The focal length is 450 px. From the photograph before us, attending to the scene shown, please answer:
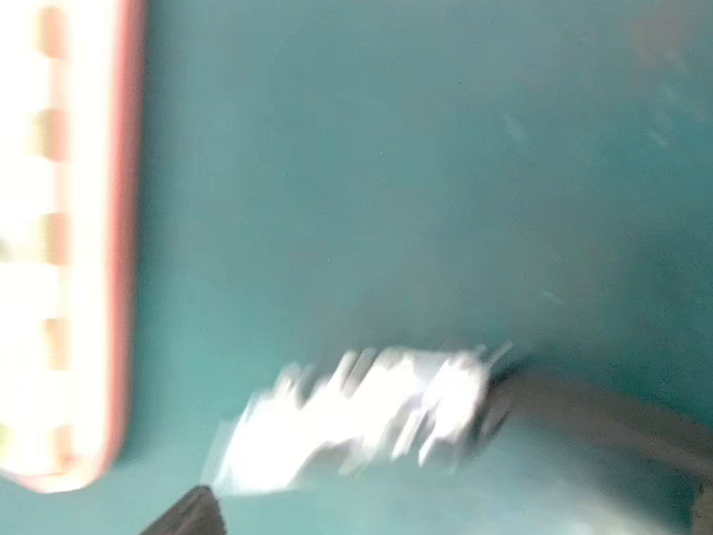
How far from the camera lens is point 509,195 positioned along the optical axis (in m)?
0.126

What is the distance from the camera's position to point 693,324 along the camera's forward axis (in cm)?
9.7

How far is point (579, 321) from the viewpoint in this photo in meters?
0.113

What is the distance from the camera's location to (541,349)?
119 mm

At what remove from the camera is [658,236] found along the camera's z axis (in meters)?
0.102

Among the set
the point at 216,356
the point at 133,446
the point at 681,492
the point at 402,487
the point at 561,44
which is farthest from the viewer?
the point at 133,446

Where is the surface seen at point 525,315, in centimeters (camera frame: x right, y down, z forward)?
(4.9, 1.3, 12.2)

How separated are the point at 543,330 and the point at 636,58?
72mm

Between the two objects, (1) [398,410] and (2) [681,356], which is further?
(1) [398,410]

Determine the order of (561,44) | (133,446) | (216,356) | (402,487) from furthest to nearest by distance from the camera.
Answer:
1. (133,446)
2. (216,356)
3. (402,487)
4. (561,44)

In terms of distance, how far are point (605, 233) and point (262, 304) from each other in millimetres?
129

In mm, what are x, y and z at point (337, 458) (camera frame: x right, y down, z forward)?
(-5, 63, 162)

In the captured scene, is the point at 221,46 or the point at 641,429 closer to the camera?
the point at 641,429

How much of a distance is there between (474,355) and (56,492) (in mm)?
258

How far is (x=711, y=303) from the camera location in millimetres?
94

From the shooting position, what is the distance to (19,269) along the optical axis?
0.842 ft

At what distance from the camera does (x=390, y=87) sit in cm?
15.3

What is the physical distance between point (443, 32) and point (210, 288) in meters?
0.134

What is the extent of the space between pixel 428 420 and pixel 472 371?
0.070 ft

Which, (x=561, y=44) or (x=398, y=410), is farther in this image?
(x=398, y=410)

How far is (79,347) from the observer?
24.4cm

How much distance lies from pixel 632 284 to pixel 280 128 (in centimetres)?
13.7

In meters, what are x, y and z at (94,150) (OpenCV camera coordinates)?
(-0.119, -0.051, 0.240)
